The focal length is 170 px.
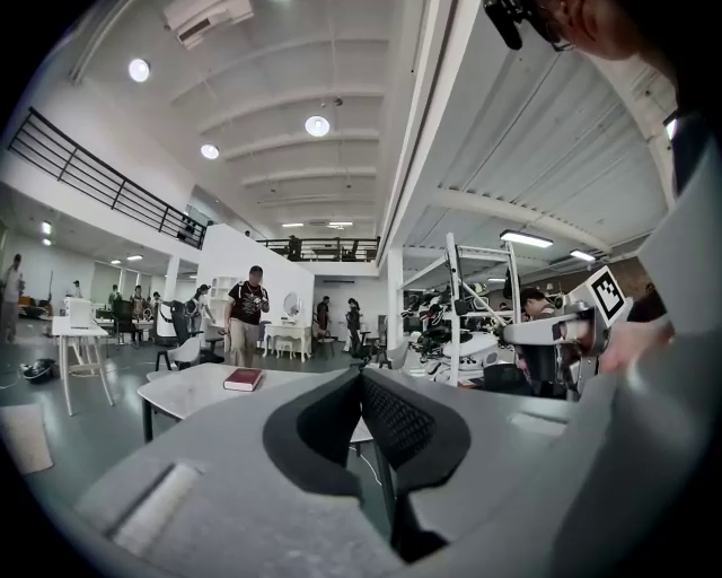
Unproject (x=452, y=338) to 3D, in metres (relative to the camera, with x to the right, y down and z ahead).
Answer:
(0.650, 0.370, 1.074)

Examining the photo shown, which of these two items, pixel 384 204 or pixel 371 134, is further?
pixel 384 204

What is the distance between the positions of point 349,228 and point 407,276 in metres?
5.465

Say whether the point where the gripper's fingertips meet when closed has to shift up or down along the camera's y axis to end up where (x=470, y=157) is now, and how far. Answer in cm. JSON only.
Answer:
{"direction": "up", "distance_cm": 140.6}

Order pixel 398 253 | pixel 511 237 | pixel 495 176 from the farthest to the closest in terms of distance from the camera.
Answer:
pixel 398 253 → pixel 511 237 → pixel 495 176

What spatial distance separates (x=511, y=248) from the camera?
114.8cm

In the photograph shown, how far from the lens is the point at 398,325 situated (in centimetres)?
314.0

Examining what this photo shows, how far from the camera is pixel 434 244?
12.169ft

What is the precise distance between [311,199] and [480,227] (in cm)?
718.9

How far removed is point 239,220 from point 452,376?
9436 mm

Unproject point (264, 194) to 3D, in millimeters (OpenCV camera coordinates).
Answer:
(-4500, -4287, 6879)

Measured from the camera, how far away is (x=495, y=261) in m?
1.200

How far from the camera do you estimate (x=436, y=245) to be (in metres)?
3.781

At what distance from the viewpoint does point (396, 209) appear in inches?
100.30

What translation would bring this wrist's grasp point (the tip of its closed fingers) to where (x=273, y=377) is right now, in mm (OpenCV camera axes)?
(-571, 551, 853)

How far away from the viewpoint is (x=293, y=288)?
14.158 ft

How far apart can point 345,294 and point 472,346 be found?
5.339 m

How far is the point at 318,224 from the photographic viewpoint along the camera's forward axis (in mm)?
9054

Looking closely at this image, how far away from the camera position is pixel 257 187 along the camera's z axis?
6396 mm

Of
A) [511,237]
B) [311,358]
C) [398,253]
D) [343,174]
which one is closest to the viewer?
[511,237]

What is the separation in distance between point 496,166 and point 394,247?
7.215 feet

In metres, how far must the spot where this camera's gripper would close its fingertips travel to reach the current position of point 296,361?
4.128

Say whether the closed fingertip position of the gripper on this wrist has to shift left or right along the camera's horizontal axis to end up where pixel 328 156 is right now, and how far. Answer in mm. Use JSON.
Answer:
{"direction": "left", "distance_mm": 1158}

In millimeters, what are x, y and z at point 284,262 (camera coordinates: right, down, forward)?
(-2063, -629, 4439)

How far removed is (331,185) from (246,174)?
3.710 metres

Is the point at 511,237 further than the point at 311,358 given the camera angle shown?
No

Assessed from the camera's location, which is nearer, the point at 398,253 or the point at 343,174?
the point at 398,253
